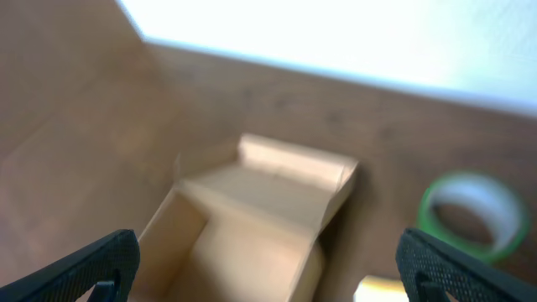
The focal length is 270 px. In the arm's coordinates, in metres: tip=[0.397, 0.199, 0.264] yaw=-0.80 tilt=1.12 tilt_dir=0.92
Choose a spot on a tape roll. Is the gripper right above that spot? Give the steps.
Tape roll: pixel (466, 190)
Where the gripper would land: below the image
Gap right in the image ~ 0.169 m
Gap up in the image ~ 0.128 m
Image right, in the arm's axes = (cos(yaw), sin(yaw)) = (cos(-0.80), sin(-0.80)) = (0.697, -0.717)
Image up, in the arm's axes = (-sin(yaw), cos(yaw)) = (0.717, 0.697)
Move = gap right * image right + gap up * image up = 0.169 * (0.697, -0.717) + 0.128 * (0.717, 0.697) = (0.210, -0.032) m
Goal = tip + move = (0.397, 0.199) + (0.210, -0.032) = (0.607, 0.167) m
Distance to move = sqrt(0.210**2 + (-0.032)**2) = 0.212 m
Lined up (within 0.02 m)? 0.212 >= 0.02, so no
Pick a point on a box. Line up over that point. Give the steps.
Box: pixel (230, 250)
Where the gripper would land: below the image
Gap right in the image ~ -0.135 m
Gap up in the image ~ 0.098 m
Image right, in the arm's axes = (cos(yaw), sin(yaw)) = (cos(-0.80), sin(-0.80)) = (0.697, -0.717)
Image up, in the arm's axes = (-sin(yaw), cos(yaw)) = (0.717, 0.697)
Move = gap right * image right + gap up * image up = -0.135 * (0.697, -0.717) + 0.098 * (0.717, 0.697) = (-0.024, 0.165) m
Goal = tip + move = (0.397, 0.199) + (-0.024, 0.165) = (0.373, 0.364) m
Distance to move = sqrt((-0.024)**2 + 0.165**2) = 0.167 m
Lined up already (within 0.02 m)? 0.167 >= 0.02, so no
